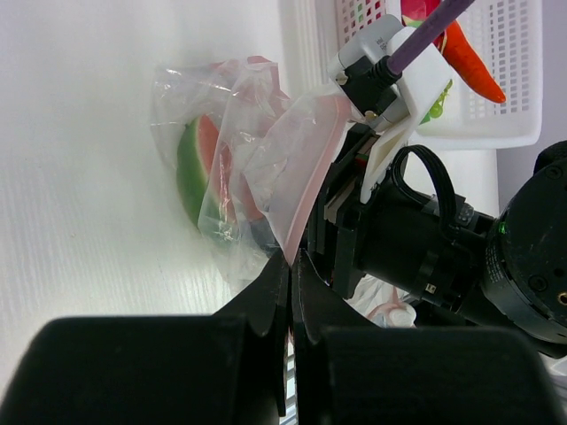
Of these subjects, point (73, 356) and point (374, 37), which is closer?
point (73, 356)

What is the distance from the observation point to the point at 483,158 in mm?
622

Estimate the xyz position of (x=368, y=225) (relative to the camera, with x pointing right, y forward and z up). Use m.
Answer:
(0.042, 0.181, -0.006)

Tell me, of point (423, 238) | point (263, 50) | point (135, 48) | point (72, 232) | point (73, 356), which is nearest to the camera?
point (73, 356)

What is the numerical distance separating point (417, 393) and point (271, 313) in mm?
53

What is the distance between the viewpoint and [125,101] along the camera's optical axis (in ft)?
0.856

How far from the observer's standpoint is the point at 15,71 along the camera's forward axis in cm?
22.1

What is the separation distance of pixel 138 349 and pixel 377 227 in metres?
0.162

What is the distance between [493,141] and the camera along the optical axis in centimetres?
41.2

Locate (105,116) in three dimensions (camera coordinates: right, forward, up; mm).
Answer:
(-134, 253, 71)

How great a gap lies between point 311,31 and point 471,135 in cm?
31.1

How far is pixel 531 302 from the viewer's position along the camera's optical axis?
0.366 ft

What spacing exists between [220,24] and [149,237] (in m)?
0.197

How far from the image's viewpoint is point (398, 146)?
0.149 m

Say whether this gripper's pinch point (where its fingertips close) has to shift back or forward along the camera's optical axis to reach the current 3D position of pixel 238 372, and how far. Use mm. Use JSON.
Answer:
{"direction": "back", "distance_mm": 113}

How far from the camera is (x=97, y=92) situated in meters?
0.250

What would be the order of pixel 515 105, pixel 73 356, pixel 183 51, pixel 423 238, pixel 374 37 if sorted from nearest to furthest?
pixel 73 356 → pixel 374 37 → pixel 423 238 → pixel 183 51 → pixel 515 105

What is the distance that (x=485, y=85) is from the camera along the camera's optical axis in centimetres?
41.6

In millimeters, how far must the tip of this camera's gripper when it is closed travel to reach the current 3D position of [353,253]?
43

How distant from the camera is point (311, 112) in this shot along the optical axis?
0.161 metres

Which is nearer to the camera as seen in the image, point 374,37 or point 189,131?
point 374,37

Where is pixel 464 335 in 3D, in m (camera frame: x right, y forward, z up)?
(0.017, 0.033, -0.012)

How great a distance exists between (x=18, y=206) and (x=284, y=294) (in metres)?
0.220

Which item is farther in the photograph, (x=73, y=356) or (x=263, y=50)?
(x=263, y=50)

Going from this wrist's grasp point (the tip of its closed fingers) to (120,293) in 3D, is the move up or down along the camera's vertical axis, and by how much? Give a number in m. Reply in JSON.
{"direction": "down", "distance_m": 0.043}

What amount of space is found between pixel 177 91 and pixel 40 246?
0.154m

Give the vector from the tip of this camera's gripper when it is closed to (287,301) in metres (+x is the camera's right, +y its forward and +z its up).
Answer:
(-0.001, -0.058, -0.004)
